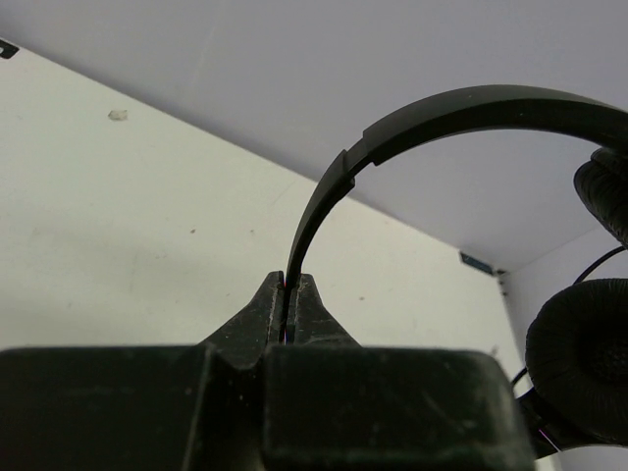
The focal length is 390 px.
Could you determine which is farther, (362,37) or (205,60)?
(205,60)

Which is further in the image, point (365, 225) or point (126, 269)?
point (365, 225)

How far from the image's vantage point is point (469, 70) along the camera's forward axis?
557mm

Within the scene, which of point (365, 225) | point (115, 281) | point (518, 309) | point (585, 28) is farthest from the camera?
point (518, 309)

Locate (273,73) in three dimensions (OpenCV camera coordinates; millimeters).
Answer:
(-51, -252, 581)

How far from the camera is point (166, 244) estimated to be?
50.4 cm

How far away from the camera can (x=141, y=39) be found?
0.550 meters

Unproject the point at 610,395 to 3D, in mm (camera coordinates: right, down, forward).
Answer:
(120, 62, 150)

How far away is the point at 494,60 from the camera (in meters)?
0.545

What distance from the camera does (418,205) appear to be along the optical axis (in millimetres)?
773

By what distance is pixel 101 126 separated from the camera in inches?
21.75

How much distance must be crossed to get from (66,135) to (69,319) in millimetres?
263

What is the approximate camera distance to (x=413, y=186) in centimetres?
73.6

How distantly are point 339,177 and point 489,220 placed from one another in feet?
2.553

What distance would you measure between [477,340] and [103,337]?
630mm

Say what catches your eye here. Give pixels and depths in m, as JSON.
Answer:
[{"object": "thin headband", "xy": [471, 109], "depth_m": 0.091}]

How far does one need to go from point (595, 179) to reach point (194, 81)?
0.592 meters

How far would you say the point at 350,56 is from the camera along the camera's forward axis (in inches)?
21.80
